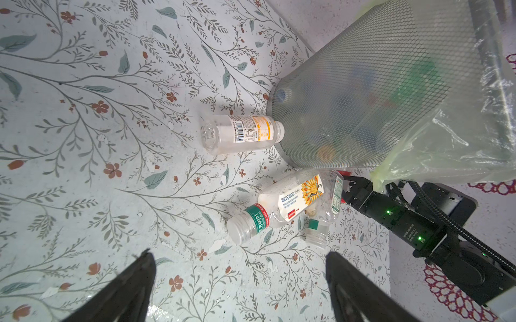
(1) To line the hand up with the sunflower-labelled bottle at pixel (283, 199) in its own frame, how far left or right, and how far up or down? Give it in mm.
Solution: 71 mm right and 103 mm down.
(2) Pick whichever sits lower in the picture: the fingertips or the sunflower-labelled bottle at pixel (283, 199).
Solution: The fingertips.
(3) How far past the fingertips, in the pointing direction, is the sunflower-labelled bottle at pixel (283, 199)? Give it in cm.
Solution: 17.9 cm.
